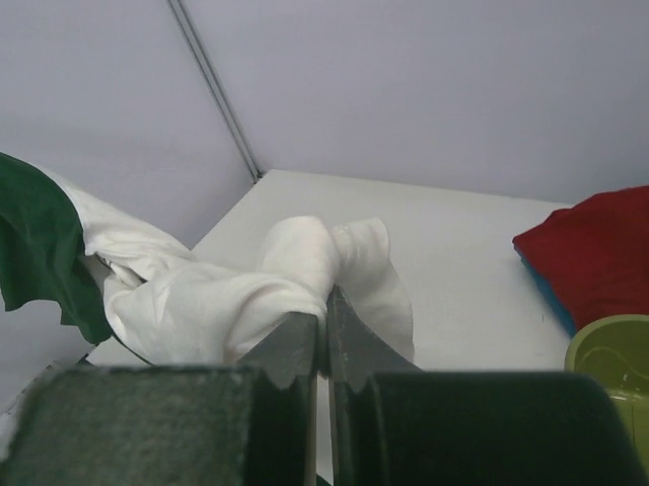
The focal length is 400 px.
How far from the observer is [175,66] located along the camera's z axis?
969 mm

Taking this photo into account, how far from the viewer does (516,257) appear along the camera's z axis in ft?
2.361

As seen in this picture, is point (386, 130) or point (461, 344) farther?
point (386, 130)

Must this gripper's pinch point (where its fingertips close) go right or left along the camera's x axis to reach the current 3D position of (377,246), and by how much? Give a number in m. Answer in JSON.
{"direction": "right", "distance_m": 0.026}

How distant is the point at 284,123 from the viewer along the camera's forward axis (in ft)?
3.442

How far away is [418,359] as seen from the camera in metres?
0.629

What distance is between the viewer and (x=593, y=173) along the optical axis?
71.7 centimetres

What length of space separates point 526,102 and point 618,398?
48.8 centimetres

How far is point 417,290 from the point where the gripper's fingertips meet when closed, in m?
0.606

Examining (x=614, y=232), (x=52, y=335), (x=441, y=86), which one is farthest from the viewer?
(x=52, y=335)

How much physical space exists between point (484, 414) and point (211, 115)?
117.4 cm

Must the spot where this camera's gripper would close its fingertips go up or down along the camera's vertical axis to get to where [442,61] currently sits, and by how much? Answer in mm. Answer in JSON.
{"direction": "up", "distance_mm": 360}

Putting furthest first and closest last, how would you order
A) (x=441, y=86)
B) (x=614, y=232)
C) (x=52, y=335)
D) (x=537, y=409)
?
(x=52, y=335)
(x=441, y=86)
(x=614, y=232)
(x=537, y=409)

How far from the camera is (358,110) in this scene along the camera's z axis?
2.939 ft

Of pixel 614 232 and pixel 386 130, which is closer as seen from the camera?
pixel 614 232

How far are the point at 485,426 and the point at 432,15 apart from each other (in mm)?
780

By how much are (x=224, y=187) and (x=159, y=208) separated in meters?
0.220

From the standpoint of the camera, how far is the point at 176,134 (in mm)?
1015

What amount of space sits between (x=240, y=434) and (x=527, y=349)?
25.85 inches

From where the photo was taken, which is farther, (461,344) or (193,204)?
(193,204)

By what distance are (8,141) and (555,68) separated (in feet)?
3.181

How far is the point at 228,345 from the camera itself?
15.0 cm

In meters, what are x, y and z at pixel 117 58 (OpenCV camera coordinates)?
(-0.453, -0.414, 0.851)

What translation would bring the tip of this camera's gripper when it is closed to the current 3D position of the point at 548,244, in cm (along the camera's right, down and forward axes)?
(34.8, -2.4, 46.3)

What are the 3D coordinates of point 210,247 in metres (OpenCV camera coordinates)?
(-0.294, -0.002, 1.009)

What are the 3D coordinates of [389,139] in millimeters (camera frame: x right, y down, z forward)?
(147, -251, 905)

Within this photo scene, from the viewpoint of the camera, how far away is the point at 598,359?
45.2 centimetres
